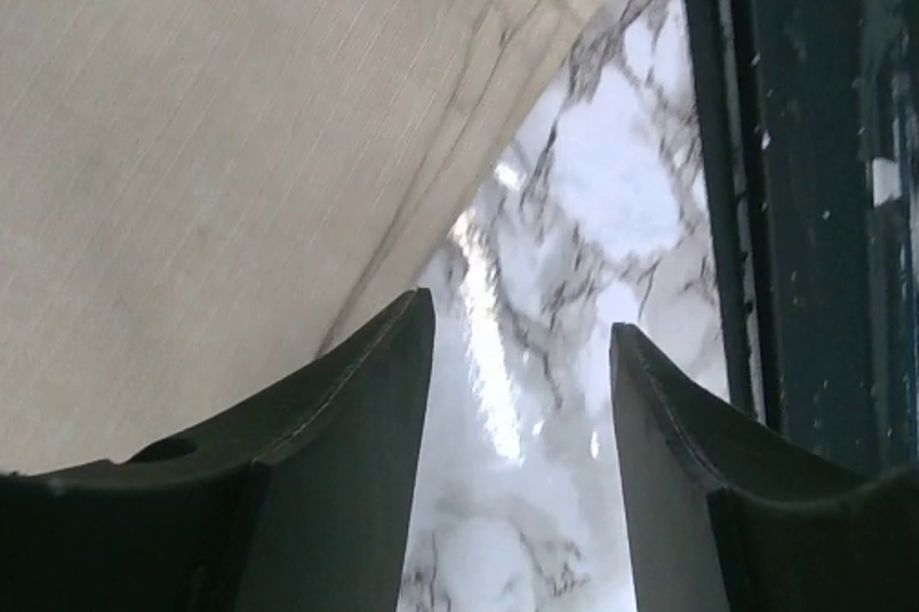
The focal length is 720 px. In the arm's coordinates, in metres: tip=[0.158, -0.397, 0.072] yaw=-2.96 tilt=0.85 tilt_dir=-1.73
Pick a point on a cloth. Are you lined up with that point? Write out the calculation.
Cloth: pixel (259, 37)
Spot straight below the gripper: (454, 301)
Offset right in the picture ≈ -0.048 m
Offset up in the picture ≈ 0.069 m
Picture right, in the arm's axes = (cos(yaw), sin(yaw)) = (cos(-2.96), sin(-2.96)) = (-0.984, -0.181)
Picture up, in the arm's axes = (-sin(yaw), cos(yaw)) = (0.181, -0.984)
Move = offset right · picture right + offset up · picture up = -0.048 · (-0.984, -0.181) + 0.069 · (0.181, -0.984) = (0.060, -0.059) m
New position = tip + move = (0.158, -0.397) + (0.060, -0.059) = (0.218, -0.456) m
Distance to move = √(0.060² + (-0.059)²) = 0.084 m
Lined up (within 0.02 m)? 0.084 ≥ 0.02, so no
